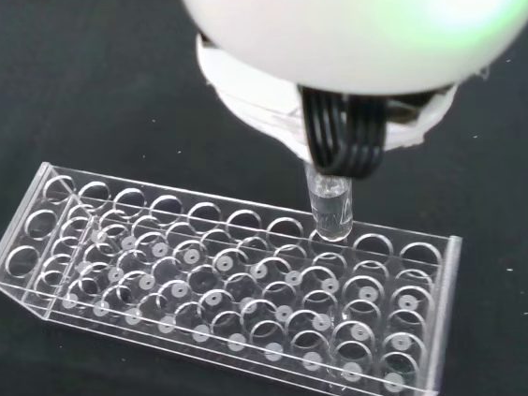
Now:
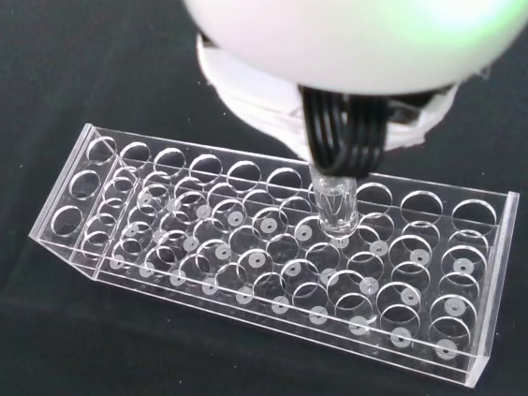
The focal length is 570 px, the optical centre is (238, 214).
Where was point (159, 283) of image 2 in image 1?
[114, 322]
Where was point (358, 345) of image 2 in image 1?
[310, 381]
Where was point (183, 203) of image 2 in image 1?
[140, 242]
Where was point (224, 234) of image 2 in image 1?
[182, 273]
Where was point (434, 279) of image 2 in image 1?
[384, 317]
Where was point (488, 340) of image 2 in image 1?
[436, 375]
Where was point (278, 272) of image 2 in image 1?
[237, 312]
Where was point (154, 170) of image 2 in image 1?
[113, 209]
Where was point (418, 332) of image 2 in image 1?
[369, 368]
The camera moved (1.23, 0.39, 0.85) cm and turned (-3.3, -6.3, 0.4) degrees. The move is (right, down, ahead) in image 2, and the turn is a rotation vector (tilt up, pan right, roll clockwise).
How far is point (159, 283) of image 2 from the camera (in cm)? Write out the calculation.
Match in image 1: (114, 322)
Lens distortion: small
Without the rotation = (114, 322) rotated by (3.3, 6.3, -0.4) degrees = (180, 287)
Disparity in x = 180 - 159 = 21 px
Pixels from centre = 180 - 238 = -58 px
Depth = (focal length * move right - pixels from centre * move ahead) / disparity = (570 * 1.23 - (-58) * 0.85) / 21 = (701.1 - (-49.3)) / 21 = 750.4 / 21 = 35.7 cm
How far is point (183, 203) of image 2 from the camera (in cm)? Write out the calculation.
Match in image 1: (140, 242)
Lens distortion: small
Without the rotation = (140, 242) rotated by (3.3, 6.3, -0.4) degrees = (204, 209)
Disparity in x = 204 - 183 = 21 px
Pixels from centre = 204 - 238 = -34 px
Depth = (focal length * move right - pixels from centre * move ahead) / disparity = (570 * 1.23 - (-34) * 0.85) / 21 = (701.1 - (-28.9)) / 21 = 730 / 21 = 34.8 cm
